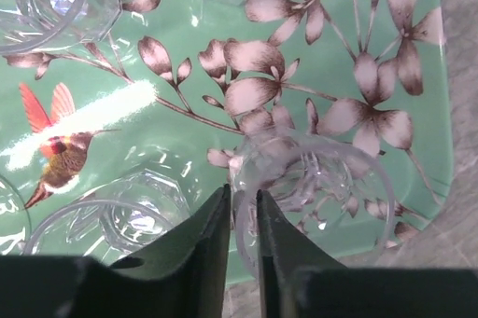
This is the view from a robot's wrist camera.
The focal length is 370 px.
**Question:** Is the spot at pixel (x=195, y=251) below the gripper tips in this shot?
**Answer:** yes

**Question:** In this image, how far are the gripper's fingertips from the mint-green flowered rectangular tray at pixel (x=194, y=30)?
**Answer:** 9.5 centimeters

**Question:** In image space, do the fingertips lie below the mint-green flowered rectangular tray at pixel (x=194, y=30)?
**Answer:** yes

